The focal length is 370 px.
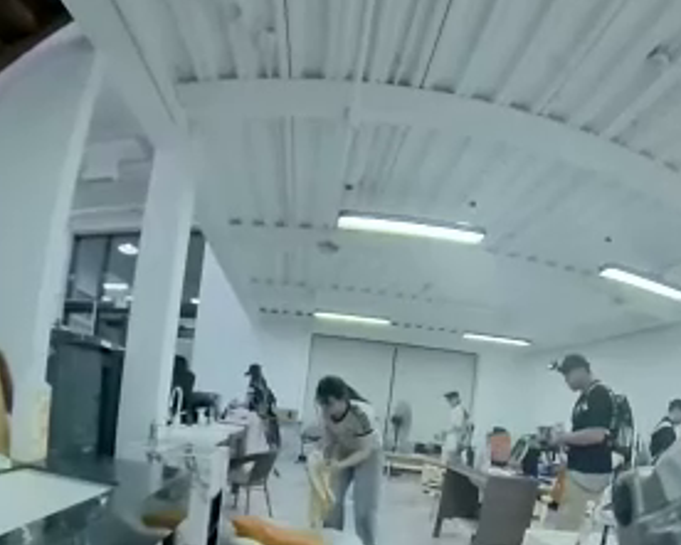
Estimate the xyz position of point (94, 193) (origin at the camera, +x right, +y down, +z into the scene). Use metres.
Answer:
(-3.675, -1.498, 5.260)

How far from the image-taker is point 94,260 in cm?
538.4

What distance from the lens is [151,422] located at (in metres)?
1.623

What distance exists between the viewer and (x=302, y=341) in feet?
15.434

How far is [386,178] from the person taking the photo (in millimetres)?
3114

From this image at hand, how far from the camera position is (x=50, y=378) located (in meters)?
1.202

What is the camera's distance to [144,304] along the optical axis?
1971mm

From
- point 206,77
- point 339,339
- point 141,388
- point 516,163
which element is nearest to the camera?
point 141,388

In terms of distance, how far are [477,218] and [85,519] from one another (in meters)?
3.613

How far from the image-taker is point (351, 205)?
3.495 metres

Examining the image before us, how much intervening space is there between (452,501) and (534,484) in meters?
0.840

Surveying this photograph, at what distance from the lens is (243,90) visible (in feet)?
7.177

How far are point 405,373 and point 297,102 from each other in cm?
342.4

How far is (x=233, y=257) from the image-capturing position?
4.204 metres

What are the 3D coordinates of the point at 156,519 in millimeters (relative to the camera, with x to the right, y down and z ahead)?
(-396, 544, 636)

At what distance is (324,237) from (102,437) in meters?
2.847

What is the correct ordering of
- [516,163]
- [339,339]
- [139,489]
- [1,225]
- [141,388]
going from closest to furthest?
[139,489] → [1,225] → [141,388] → [516,163] → [339,339]

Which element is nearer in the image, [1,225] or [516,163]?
[1,225]

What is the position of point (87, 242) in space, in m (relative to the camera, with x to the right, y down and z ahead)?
(-4.071, -0.761, 5.475)

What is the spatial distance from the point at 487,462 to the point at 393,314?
111.95 inches

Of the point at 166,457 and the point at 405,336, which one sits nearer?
the point at 166,457

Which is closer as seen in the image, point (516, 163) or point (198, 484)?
point (198, 484)

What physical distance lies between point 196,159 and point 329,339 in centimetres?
282.5
